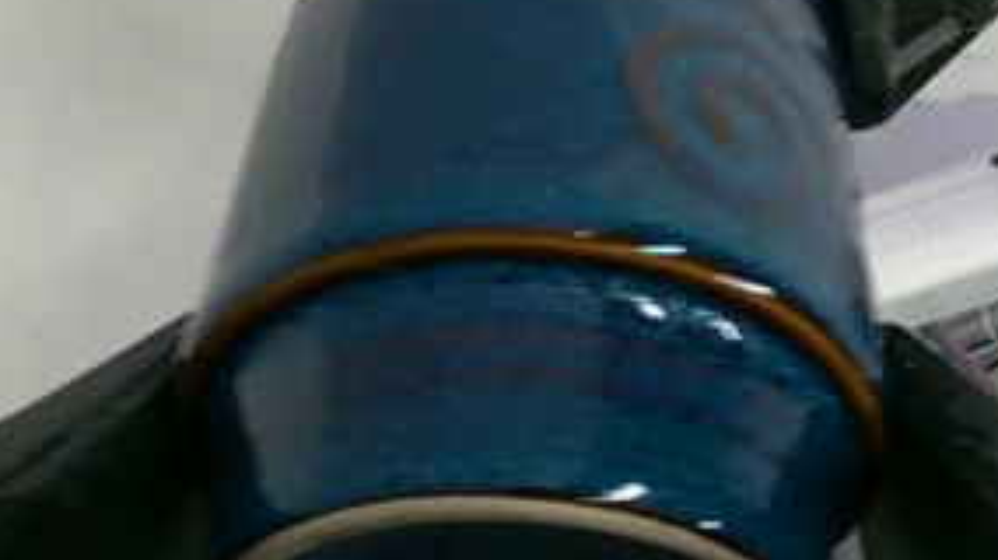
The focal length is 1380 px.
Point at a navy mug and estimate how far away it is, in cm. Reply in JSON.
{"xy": [537, 344], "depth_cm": 10.1}
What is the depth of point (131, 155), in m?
0.57
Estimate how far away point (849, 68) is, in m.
0.15
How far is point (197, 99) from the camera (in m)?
0.62
